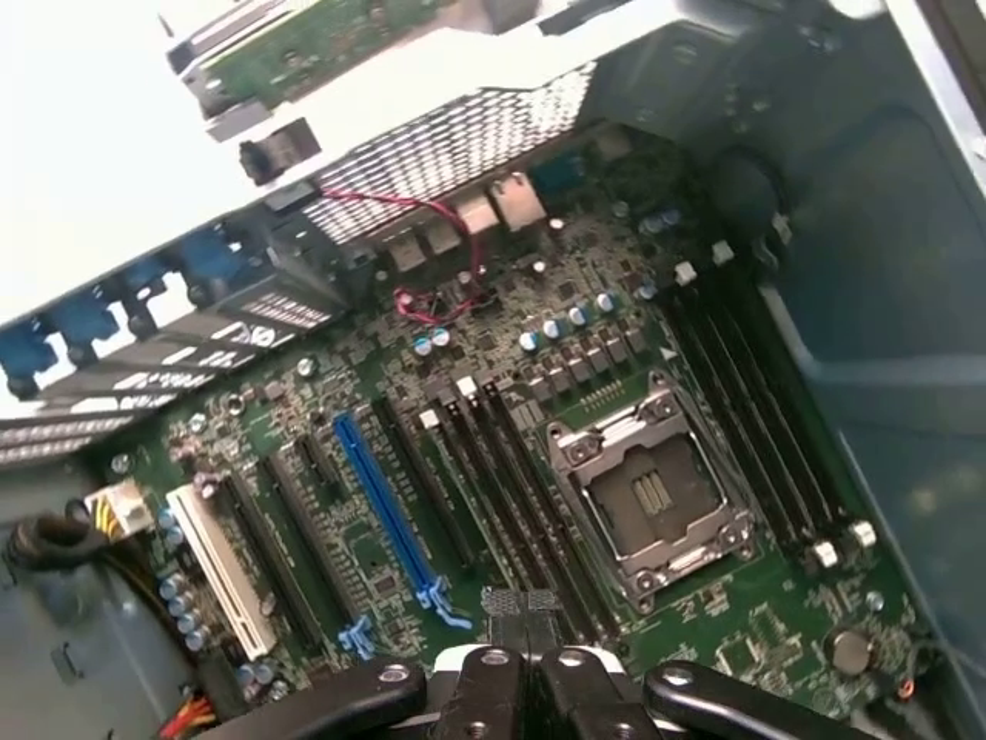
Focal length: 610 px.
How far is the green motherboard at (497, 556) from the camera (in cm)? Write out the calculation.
True span ≈ 29.0 cm
Opposite edges: (286, 681), (798, 379)
Span in pixels = √((798 - 286)² + (681 - 379)²) = 594 px
Distance = focal length · true span / span in pixels = 610 · 29.0 / 594 = 29.8 cm
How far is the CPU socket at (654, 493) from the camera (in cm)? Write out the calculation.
True span ≈ 8.4 cm
Opposite edges: (613, 415), (694, 569)
Span in pixels = √((694 - 613)² + (569 - 415)²) = 174 px
Distance = focal length · true span / span in pixels = 610 · 8.4 / 174 = 29.4 cm
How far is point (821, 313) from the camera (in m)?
0.27
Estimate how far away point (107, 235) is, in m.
0.14
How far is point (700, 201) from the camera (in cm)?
29.7
